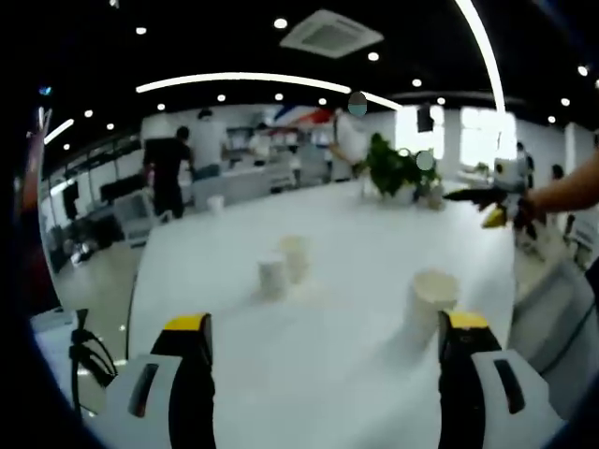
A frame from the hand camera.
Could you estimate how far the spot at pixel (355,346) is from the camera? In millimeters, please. 258 millimeters
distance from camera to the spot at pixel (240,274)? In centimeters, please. 44.0 centimeters
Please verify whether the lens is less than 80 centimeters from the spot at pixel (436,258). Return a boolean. true
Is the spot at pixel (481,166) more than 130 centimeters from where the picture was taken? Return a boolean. true
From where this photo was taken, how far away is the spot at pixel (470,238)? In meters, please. 0.556 meters
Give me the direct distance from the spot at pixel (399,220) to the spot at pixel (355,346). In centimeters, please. 58.1 centimeters
